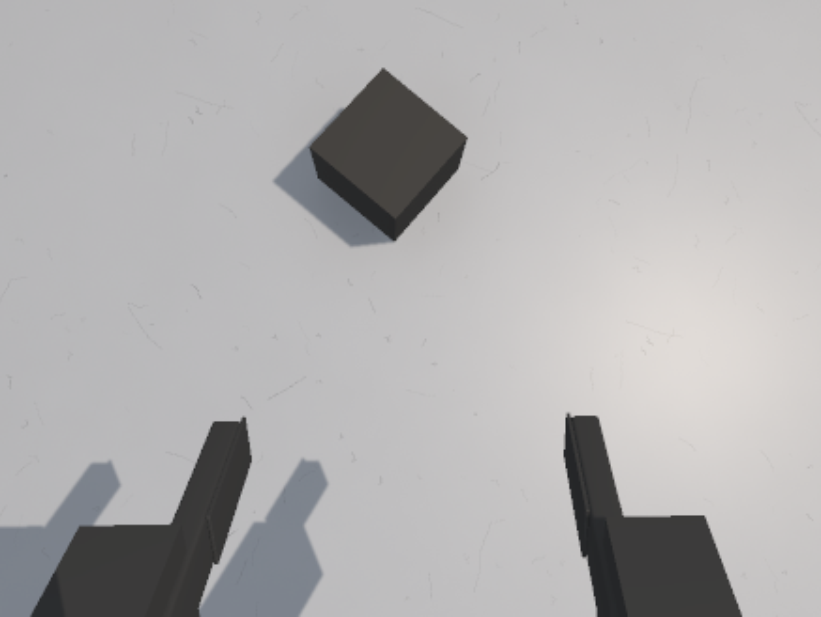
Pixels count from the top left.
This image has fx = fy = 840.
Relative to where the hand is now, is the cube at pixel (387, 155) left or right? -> left
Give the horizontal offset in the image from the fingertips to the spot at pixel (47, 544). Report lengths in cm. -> 12.8 centimetres left
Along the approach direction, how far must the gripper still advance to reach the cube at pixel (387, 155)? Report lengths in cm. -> 13.5 centimetres
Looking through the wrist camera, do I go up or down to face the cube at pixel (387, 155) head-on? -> up
